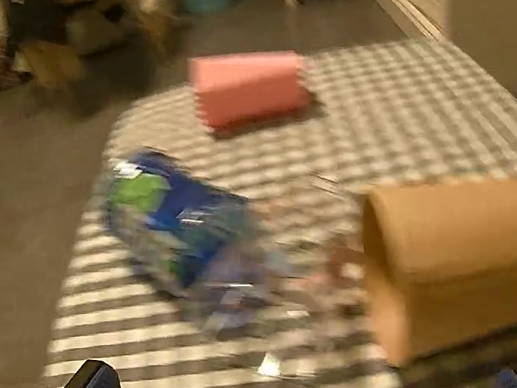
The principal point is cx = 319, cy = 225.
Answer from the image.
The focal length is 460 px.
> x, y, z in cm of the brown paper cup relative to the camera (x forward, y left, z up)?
(17.3, -6.1, -1.2)
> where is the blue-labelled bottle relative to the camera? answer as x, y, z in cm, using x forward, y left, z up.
(23.4, 6.9, 0.5)
